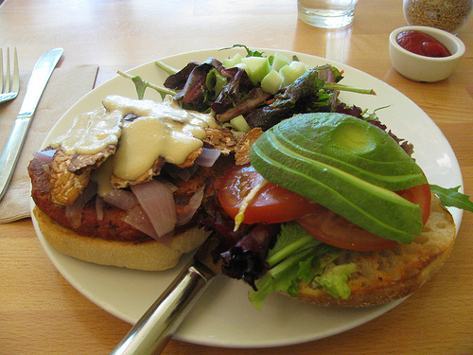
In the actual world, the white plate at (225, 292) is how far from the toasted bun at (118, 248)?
About 7.1 cm
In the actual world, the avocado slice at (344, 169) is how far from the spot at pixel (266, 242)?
About 6.0 cm
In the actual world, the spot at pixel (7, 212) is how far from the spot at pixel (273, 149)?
About 21.2 cm
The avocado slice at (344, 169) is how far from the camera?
About 21.0 cm
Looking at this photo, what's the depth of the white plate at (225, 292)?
About 25.5 cm
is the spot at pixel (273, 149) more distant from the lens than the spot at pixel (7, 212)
No
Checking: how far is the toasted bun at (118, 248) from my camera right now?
About 25.9 cm
